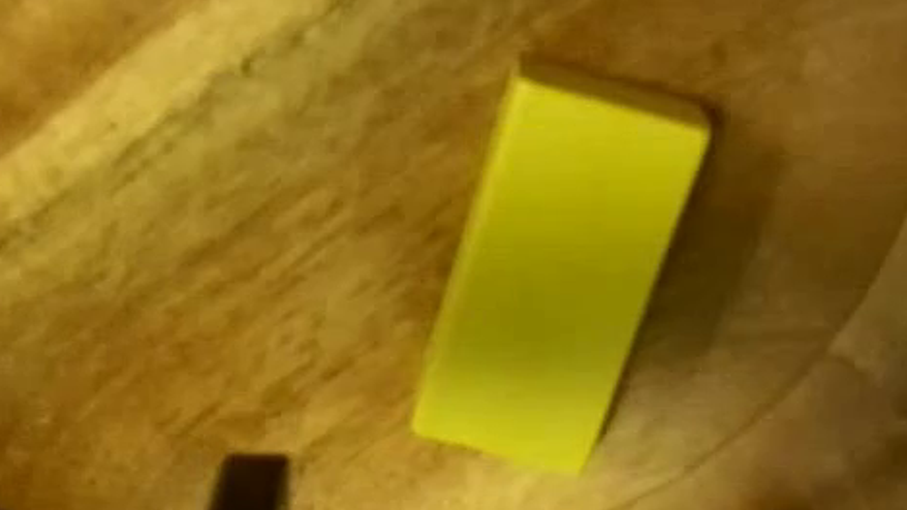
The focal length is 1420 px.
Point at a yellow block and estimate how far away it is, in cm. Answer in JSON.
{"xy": [599, 146], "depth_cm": 20.3}
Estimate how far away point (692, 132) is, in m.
0.201
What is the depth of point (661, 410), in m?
0.233
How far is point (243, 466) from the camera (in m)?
0.151
